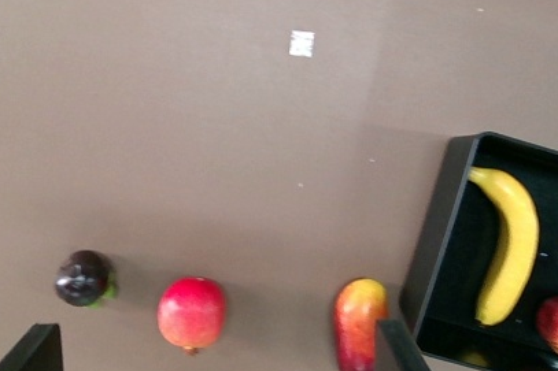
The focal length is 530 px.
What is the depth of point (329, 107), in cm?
63.1
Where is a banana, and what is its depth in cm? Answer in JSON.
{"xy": [514, 258], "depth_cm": 60.1}
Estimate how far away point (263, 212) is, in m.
0.638
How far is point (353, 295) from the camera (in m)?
0.607
